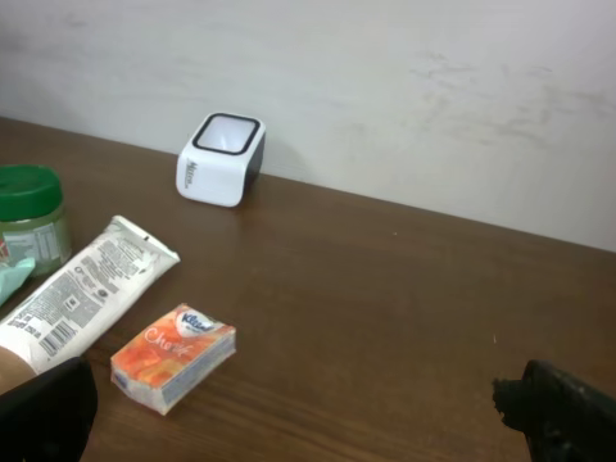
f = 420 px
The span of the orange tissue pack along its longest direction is 8 cm.
